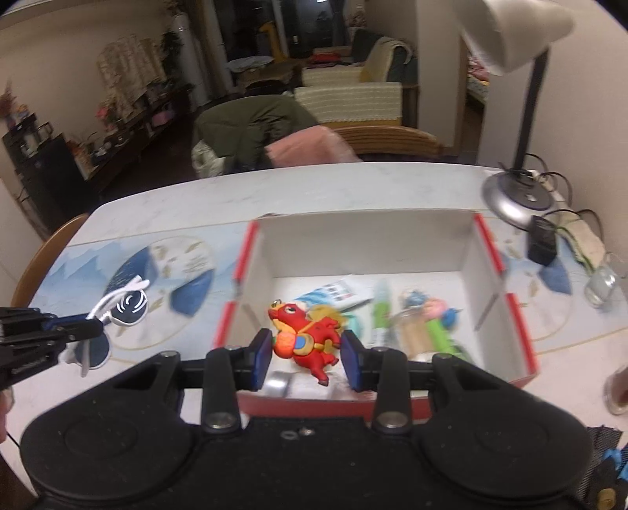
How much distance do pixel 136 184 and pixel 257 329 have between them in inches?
114.95

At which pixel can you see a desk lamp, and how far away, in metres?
[514,196], 0.439 metres

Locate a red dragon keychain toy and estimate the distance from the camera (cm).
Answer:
(304, 336), 14.4 cm

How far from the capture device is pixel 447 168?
577 millimetres

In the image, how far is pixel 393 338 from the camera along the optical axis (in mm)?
318

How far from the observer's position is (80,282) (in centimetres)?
50.7

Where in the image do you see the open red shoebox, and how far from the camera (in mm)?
[365, 243], 372 mm

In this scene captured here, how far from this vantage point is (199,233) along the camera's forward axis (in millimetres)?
539

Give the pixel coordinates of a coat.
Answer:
(251,130)

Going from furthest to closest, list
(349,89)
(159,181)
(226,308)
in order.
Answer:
1. (159,181)
2. (349,89)
3. (226,308)

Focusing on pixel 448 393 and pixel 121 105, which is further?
pixel 121 105

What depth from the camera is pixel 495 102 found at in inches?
30.10

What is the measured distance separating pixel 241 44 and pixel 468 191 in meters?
4.964

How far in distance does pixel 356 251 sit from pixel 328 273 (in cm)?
5.7

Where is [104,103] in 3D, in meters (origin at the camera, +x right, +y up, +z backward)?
(-2.356, 1.906, -2.365)

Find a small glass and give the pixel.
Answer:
(601, 286)

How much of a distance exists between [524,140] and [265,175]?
0.567 m

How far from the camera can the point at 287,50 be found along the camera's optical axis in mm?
3814

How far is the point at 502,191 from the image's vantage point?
0.457 meters

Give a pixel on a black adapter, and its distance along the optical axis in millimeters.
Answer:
(542, 239), 351 millimeters

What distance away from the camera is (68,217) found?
6.126ft

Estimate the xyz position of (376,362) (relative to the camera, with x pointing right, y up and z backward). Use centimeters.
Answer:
(2.4, -3.3, -9.7)

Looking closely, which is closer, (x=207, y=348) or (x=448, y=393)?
(x=448, y=393)
